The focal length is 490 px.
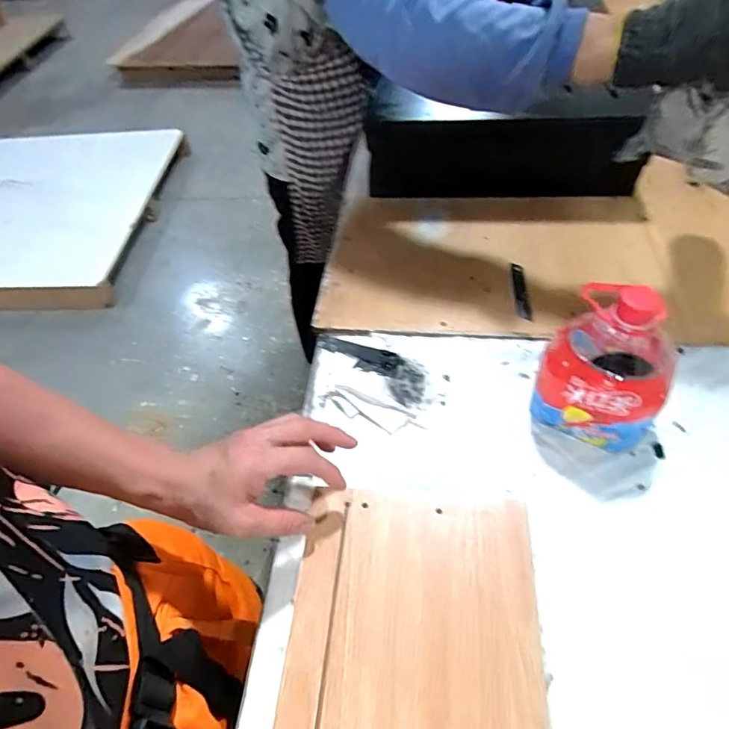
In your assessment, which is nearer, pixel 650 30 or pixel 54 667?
pixel 54 667

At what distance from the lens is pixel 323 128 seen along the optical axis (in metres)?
0.831

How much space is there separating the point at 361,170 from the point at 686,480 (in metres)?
0.551

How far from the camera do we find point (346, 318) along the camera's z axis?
0.595 metres

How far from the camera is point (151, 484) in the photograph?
1.165ft

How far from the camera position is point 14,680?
22.6 centimetres

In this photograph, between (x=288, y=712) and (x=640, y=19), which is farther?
(x=640, y=19)

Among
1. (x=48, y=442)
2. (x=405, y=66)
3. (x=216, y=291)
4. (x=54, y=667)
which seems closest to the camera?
(x=54, y=667)

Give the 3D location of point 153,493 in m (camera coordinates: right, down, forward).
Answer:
(-0.153, 0.093, 0.356)

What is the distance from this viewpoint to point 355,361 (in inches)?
21.83

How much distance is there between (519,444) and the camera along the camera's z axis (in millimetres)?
480

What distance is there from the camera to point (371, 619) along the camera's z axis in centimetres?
37.1

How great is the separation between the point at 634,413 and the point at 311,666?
1.068 ft

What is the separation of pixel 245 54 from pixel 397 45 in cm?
38.6

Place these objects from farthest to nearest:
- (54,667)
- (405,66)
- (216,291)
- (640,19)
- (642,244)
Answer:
(216,291)
(642,244)
(405,66)
(640,19)
(54,667)

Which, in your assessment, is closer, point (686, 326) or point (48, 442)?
point (48, 442)

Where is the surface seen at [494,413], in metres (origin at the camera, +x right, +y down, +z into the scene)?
(0.132, 0.050, 0.500)

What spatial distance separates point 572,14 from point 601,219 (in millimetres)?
291

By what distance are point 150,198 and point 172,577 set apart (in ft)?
6.695

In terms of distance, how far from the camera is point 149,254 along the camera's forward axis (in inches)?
78.51

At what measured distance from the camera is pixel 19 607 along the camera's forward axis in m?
0.230

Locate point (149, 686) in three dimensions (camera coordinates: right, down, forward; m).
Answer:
(-0.141, 0.211, 0.321)

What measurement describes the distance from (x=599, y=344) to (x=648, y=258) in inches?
9.09
